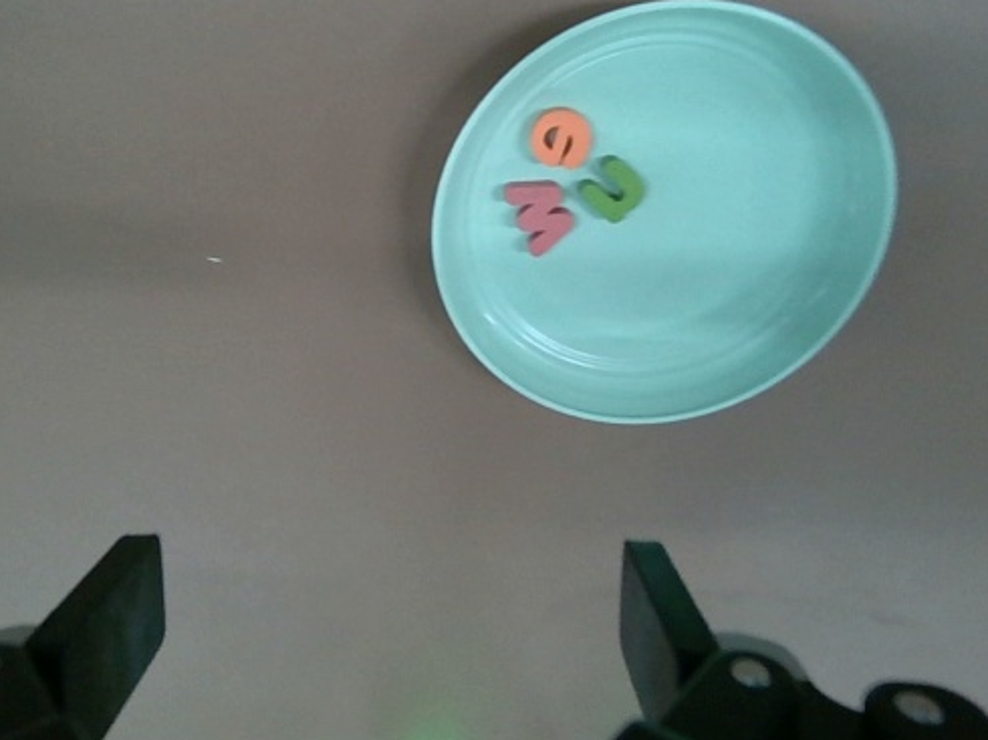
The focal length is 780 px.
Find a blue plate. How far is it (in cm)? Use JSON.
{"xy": [672, 311], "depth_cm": 37.9}
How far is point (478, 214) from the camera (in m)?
0.348
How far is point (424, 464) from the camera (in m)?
0.426
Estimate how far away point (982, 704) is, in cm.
51.9
